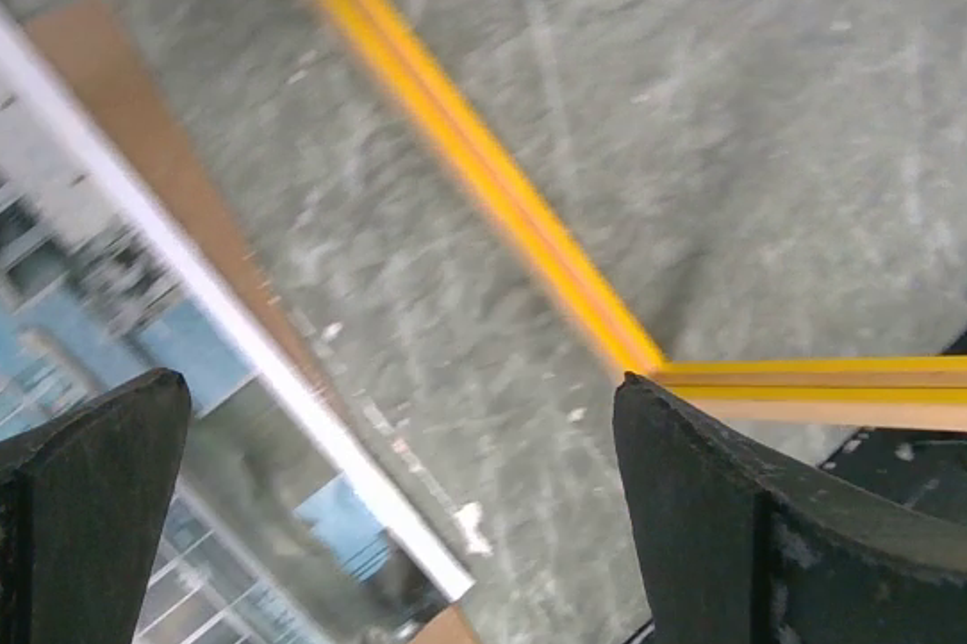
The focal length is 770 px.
> Where is the yellow bar @ (600, 325) left-right relative to the gripper fingers, and how far in centimetres? Roughly is fine.
right: 10 centimetres
> Looking down the gripper's axis, how far ahead of the tips is the yellow bar @ (600, 325) in centimetres? Roughly is fine.
17 centimetres
